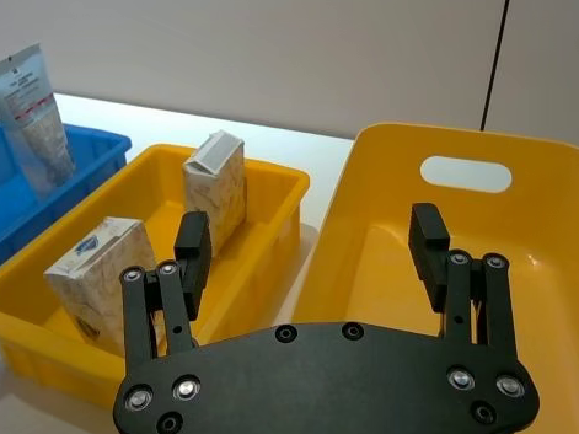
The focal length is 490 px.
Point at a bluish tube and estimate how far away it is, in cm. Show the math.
Pixel: (27, 117)
Edges: (6, 136), (58, 111)
Apparent span = √((58 − 6)² + (136 − 111)²) = 58 px
Actual span ≈ 5.4 cm
Depth = focal length × actual span / apparent span = 490 × 5.4 / 58 = 45.6 cm
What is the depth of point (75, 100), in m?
0.771
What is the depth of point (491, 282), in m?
0.147
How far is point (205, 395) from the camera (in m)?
0.108
